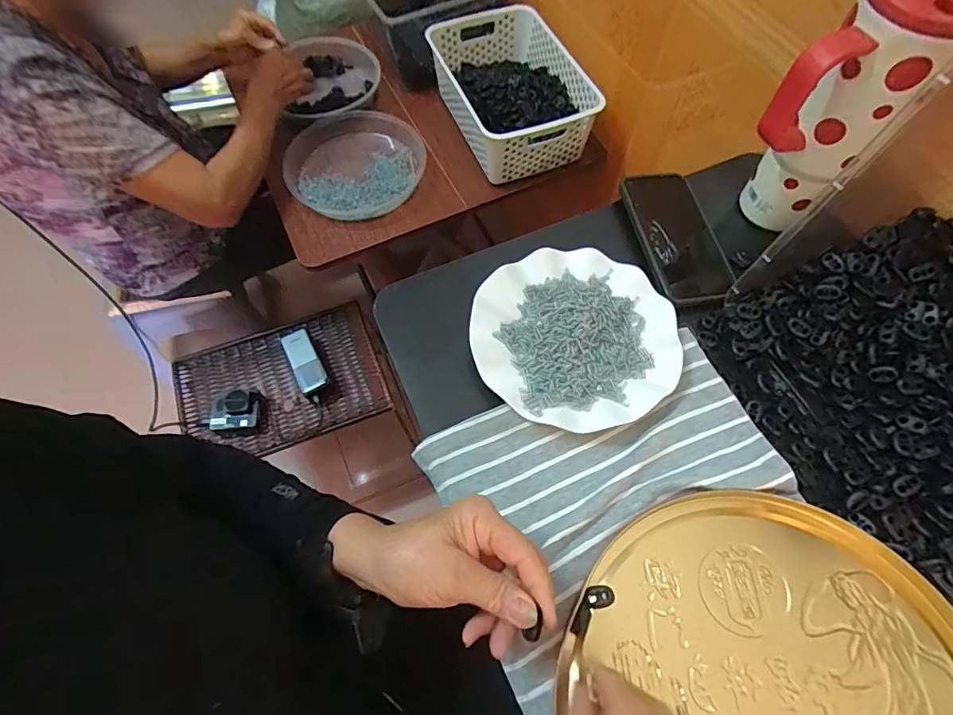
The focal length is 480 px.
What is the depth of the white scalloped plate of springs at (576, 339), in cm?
44.3
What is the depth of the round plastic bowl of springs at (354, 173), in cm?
81.3
